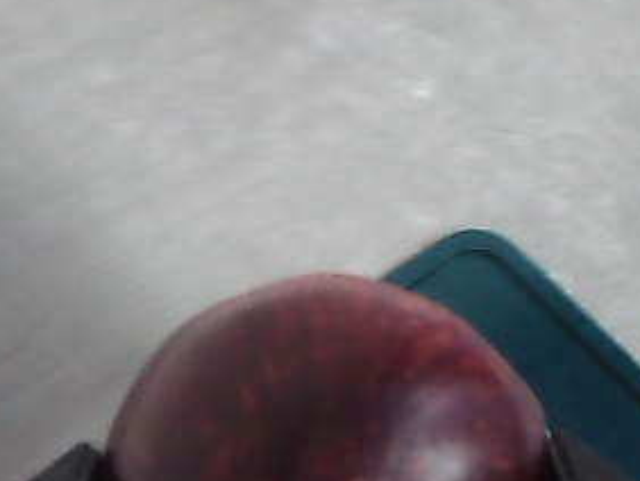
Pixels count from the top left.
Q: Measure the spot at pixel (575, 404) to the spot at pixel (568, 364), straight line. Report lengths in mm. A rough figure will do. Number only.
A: 21
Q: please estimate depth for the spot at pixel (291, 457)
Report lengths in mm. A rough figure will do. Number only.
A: 102
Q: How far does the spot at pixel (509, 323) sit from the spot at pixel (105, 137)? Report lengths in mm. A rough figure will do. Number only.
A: 231
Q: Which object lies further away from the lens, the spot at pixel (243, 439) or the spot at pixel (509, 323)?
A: spot at pixel (509, 323)
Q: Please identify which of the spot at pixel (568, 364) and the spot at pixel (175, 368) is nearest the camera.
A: spot at pixel (175, 368)
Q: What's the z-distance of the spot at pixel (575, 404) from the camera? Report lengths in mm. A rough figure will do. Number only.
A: 480
